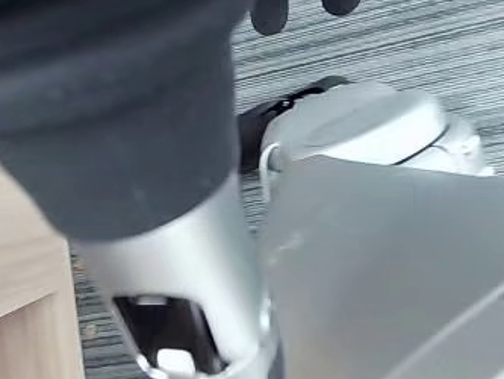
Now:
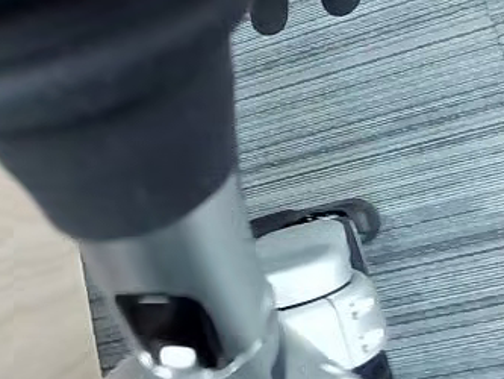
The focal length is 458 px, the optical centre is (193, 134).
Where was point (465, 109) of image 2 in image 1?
[465, 3]
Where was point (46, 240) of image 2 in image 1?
hidden
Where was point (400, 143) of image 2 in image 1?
[393, 37]
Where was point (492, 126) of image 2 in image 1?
[491, 21]
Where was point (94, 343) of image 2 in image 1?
hidden
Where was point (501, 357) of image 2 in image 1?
hidden
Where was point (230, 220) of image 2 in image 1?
on the gripper
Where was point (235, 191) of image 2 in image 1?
on the gripper
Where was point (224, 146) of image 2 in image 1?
on the gripper
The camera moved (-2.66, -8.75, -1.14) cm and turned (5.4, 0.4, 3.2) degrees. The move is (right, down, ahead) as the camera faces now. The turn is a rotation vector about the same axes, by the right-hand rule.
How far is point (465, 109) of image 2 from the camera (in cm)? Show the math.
Same point in image 1: (465, 3)
Lens distortion: small
Without the rotation = (465, 3) rotated by (-5.4, -0.4, -3.2) degrees = (448, 35)
Parallax in y = 35 - 109 = -74 px
Pixels from centre = 35 - 134 = -99 px
Depth = (focal length × move down - pixels from centre × move ahead) / parallax = (458 × (-8.75) - (-99) × (-1.14)) / (-74) = (-4007.5 - 112.86) / (-74) = -4120.36 / (-74) = 55.7 cm
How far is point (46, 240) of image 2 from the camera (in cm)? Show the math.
Same point in image 1: hidden, so can't triangulate
Estimated depth ≈ 54.1 cm
